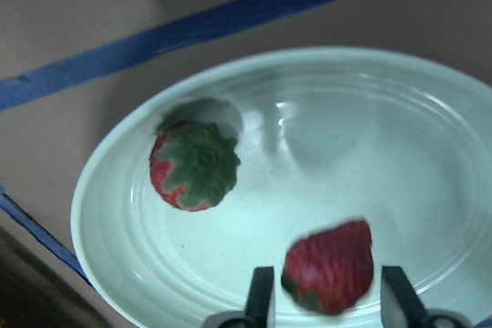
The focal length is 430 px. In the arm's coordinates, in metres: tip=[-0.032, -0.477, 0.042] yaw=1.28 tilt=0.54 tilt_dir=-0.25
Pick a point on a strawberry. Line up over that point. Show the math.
Strawberry: at (326, 274)
Where the gripper would land: (329, 287)
Offset right in the picture ≈ -0.002 m
Offset up in the picture ≈ 0.015 m
Picture right, in the arm's axes = (cos(yaw), sin(yaw)) = (cos(1.28), sin(1.28)) = (0.287, 0.958)
Picture up, in the arm's axes = (-sin(yaw), cos(yaw)) = (-0.958, 0.287)
Move = offset right * picture right + offset up * picture up = -0.002 * (0.287, 0.958) + 0.015 * (-0.958, 0.287) = (-0.015, 0.002) m
Goal = tip + move = (-0.032, -0.477) + (-0.015, 0.002) = (-0.047, -0.475) m
Length of the move = sqrt((-0.015)^2 + 0.002^2) = 0.015 m
Lined up to begin with (within 0.02 m)? 0.015 < 0.02, so yes
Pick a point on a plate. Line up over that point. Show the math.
Plate: at (392, 139)
Where the gripper would land: (329, 287)
Offset right in the picture ≈ 0.025 m
Offset up in the picture ≈ 0.038 m
Picture right, in the arm's axes = (cos(yaw), sin(yaw)) = (cos(1.28), sin(1.28)) = (0.287, 0.958)
Picture up, in the arm's axes = (-sin(yaw), cos(yaw)) = (-0.958, 0.287)
Move = offset right * picture right + offset up * picture up = 0.025 * (0.287, 0.958) + 0.038 * (-0.958, 0.287) = (-0.029, 0.035) m
Goal = tip + move = (-0.032, -0.477) + (-0.029, 0.035) = (-0.061, -0.442) m
Length of the move = sqrt((-0.029)^2 + 0.035^2) = 0.045 m
Lined up to begin with (within 0.02 m)? 0.045 >= 0.02, so no
